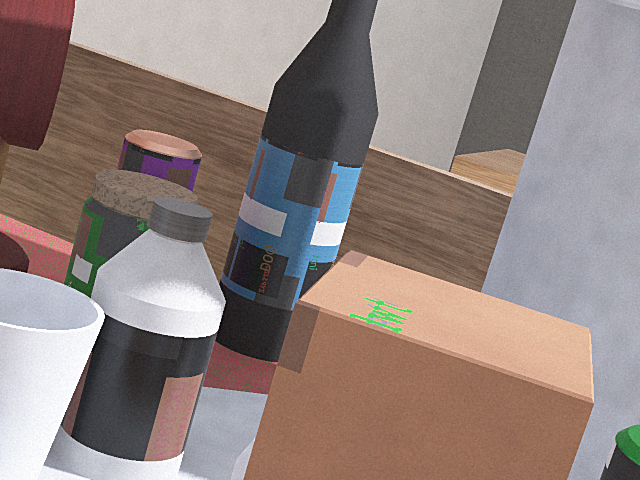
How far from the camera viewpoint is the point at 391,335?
28.5 centimetres

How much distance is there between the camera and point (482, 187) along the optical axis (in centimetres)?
102.7

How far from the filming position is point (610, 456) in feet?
1.722

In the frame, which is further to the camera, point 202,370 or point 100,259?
point 100,259

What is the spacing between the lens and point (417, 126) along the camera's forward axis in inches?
174.57

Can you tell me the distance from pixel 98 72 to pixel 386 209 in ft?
1.025

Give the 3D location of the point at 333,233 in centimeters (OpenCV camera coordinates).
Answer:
(0.9, -0.5, 86.3)

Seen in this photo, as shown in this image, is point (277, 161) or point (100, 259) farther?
point (277, 161)

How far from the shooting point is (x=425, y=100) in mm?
4413

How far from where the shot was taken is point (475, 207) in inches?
40.61

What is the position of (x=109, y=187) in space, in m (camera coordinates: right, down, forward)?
(-0.126, -0.031, 0.734)

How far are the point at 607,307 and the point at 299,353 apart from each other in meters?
0.447

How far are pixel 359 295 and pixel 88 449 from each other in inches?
13.09

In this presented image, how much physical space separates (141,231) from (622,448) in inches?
13.02

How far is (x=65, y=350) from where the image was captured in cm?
54.4

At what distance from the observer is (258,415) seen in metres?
0.749

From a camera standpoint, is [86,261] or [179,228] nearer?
[179,228]

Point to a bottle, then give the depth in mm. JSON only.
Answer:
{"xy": [146, 352], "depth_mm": 590}
